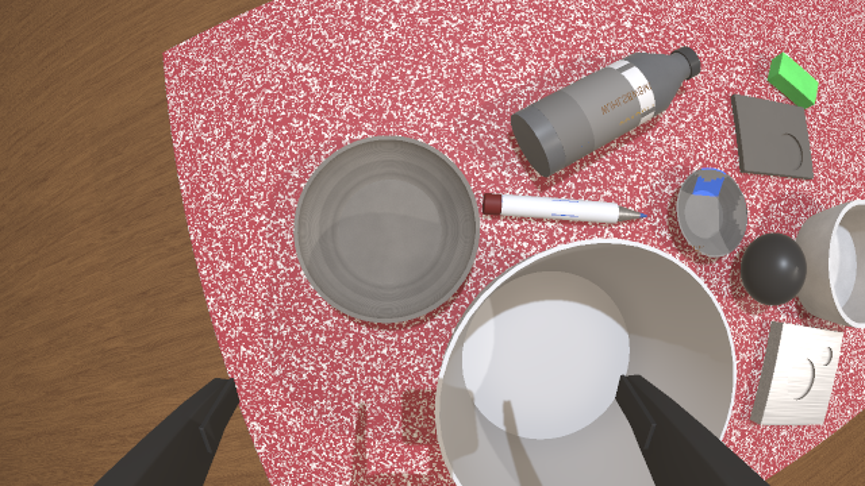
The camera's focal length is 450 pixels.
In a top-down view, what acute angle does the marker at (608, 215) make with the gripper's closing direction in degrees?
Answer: 4°
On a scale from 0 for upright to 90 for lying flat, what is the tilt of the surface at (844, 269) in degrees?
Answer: 90°
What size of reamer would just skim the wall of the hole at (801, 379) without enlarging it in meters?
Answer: 0.04 m
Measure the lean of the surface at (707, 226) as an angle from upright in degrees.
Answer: 90°
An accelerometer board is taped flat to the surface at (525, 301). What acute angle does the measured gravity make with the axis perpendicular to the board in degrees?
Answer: 0°
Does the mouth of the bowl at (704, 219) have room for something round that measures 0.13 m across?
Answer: No
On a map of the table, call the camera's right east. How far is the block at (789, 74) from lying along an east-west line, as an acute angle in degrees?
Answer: 29°
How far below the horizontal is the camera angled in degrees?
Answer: 86°
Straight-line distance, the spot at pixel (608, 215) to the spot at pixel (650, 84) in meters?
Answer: 0.11 m
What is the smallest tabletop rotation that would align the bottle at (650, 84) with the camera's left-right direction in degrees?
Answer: 30°
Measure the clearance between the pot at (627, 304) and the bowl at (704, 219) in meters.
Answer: 0.08 m
